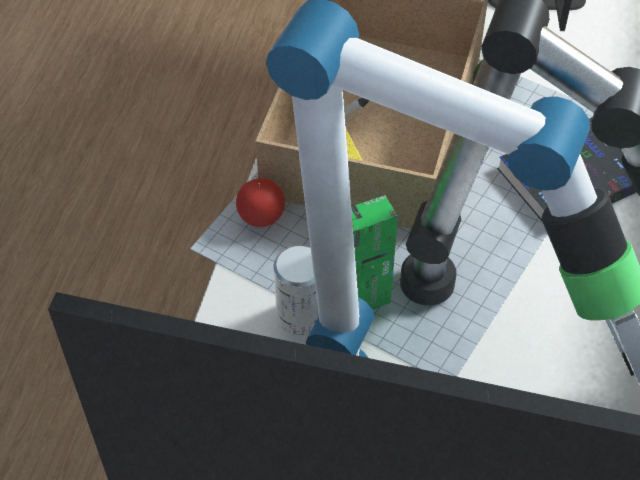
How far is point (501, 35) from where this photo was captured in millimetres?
1143

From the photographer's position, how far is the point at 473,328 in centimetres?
152.8

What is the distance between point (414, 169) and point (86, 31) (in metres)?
1.759

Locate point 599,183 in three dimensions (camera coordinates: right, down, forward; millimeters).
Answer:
(412, -83, 1650)

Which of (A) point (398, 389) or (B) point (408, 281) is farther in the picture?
(B) point (408, 281)

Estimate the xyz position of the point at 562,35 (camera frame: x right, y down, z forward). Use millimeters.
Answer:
(408, -344, 1885)

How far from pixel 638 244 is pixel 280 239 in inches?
20.35

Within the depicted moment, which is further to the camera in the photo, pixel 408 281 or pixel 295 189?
pixel 295 189

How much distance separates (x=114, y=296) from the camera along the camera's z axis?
262.8 cm

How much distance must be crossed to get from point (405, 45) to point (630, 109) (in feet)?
2.527

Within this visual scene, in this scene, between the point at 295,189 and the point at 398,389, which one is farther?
the point at 295,189

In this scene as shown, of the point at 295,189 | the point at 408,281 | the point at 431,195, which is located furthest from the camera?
the point at 295,189

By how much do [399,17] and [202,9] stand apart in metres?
1.523

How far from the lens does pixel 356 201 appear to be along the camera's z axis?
1.619 meters

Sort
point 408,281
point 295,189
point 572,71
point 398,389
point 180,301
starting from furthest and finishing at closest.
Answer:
point 180,301
point 295,189
point 408,281
point 572,71
point 398,389

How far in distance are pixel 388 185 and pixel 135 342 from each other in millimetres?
614

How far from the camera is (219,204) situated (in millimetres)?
2797

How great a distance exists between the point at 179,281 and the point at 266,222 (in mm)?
1088

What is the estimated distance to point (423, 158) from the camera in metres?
1.712

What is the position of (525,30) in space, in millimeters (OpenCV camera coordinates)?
(209, -213, 1139)

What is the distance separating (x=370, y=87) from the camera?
3.379ft

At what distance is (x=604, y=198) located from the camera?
3.639 ft

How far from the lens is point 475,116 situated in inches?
41.57
